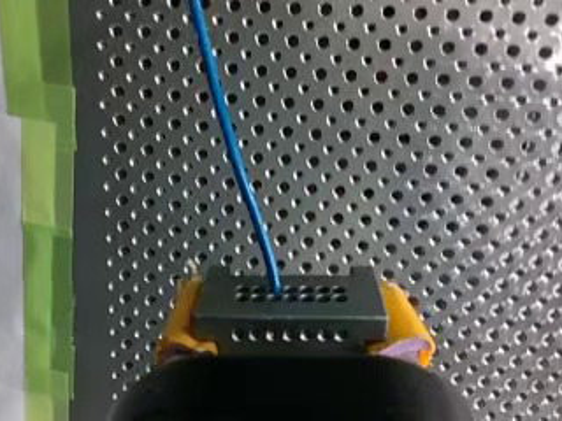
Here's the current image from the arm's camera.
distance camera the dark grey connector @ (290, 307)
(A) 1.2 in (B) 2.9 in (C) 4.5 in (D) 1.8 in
(C) 4.5 in
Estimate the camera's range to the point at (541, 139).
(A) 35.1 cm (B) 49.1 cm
(A) 35.1 cm
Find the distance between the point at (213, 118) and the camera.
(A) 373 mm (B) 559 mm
(A) 373 mm
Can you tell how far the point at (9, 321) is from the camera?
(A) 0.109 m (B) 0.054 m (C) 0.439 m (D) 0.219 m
(C) 0.439 m
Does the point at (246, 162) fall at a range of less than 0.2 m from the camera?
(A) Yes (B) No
(B) No
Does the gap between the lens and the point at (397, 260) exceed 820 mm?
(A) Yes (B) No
(B) No
